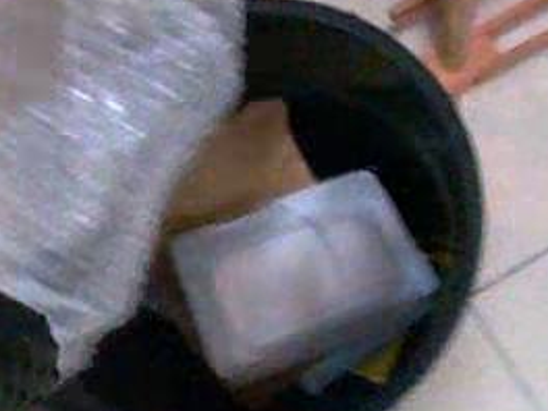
Q1. Can the camera see the white packet right now?
A1. Yes

Q2. How far away does the spot at pixel [490, 351] sit from the point where this was shot in cm? Reply in plain English.
A2. Around 61.2 centimeters.

